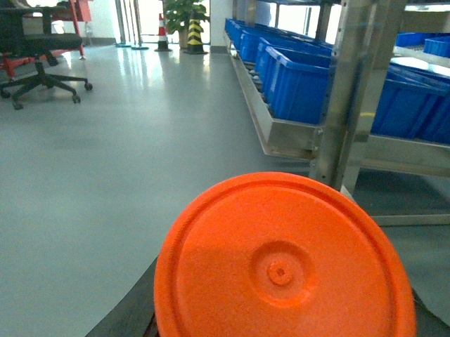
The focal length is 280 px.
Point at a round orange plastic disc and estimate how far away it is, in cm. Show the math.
Pixel: (271, 255)
Edge pixels: (160, 254), (396, 254)
Size in the image = 396 - 160 = 236 px
Real size: about 5.5 cm
Distance from the camera = focal length * real size / size in the image = 280 * 5.5 / 236 = 6.5 cm
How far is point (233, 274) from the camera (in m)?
0.066
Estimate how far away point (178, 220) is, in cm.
6.8
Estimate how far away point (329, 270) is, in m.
0.065
